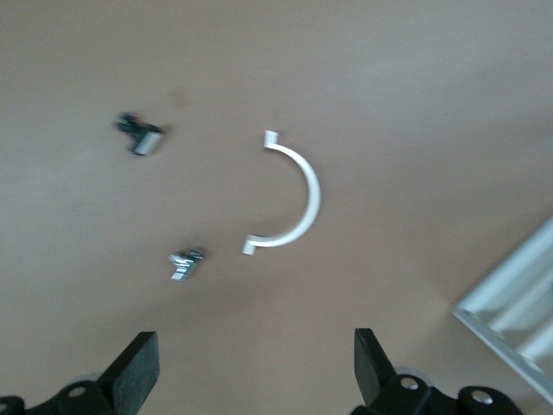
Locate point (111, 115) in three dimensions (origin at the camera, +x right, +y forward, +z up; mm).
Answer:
(-259, 512, 148)

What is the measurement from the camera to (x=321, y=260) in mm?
552

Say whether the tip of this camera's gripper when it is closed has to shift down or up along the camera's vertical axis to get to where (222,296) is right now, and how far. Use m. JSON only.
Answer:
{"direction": "down", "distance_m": 0.082}

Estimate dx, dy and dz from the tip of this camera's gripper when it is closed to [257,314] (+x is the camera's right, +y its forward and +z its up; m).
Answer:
(-0.026, 0.404, -0.112)

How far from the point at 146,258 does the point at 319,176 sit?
31.2 cm

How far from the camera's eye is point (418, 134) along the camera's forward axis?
51.6 centimetres

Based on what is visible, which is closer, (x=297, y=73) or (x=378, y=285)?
(x=297, y=73)

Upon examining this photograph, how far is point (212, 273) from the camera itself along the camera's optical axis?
556mm

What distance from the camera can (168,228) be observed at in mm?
543

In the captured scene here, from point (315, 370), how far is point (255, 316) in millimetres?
148

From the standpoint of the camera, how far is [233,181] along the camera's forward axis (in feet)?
1.737

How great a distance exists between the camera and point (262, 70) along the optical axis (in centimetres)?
50.1

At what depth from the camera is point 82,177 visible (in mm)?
529

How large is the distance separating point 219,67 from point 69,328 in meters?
0.503

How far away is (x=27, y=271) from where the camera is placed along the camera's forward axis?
0.556 m

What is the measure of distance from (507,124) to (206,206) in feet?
1.598

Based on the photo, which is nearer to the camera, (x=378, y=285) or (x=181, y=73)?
(x=181, y=73)

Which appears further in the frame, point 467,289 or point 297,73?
point 467,289

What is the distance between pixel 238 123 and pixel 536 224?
0.507 m

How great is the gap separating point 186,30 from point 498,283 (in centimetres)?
62.8

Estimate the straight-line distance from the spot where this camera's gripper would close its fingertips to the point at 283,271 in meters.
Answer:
0.393

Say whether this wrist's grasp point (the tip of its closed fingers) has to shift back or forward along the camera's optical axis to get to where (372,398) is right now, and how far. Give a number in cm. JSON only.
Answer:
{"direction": "back", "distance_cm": 4.7}

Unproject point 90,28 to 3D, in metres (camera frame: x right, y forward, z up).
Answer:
(-0.280, 0.491, 0.270)

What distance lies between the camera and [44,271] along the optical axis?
21.88 inches

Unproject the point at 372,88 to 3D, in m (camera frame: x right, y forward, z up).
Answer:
(0.142, 0.505, 0.186)
